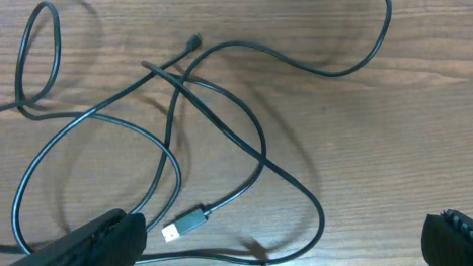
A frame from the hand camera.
Question: How far forward is the USB plug at (184, 228), measured from the fingertips along where the gripper points in centimeters?
Answer: 14.8 cm

Question: Relative to the gripper, is the USB plug at (184, 228) on the left?
Answer: yes

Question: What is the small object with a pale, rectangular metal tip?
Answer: It is a USB plug on the end of a cable.

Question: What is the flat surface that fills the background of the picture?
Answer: A wooden surface

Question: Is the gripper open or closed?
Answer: Open

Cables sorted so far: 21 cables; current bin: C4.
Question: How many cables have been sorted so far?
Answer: 21 cables

